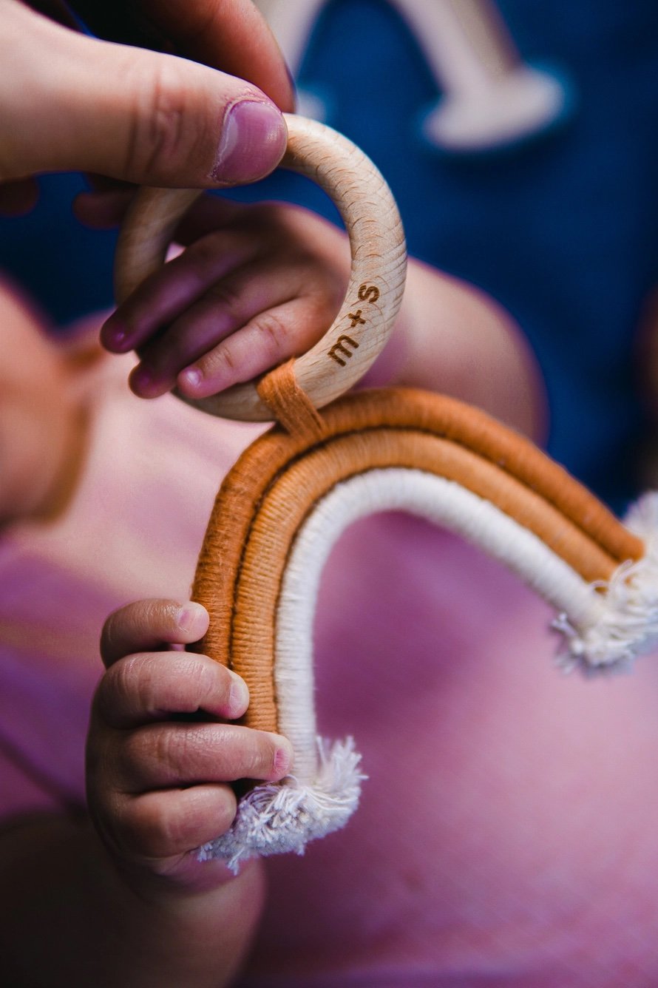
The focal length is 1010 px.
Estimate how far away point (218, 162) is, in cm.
17.1
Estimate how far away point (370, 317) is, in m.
0.18
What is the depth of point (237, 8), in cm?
19.2
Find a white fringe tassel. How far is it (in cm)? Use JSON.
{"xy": [291, 810], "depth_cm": 17.9}
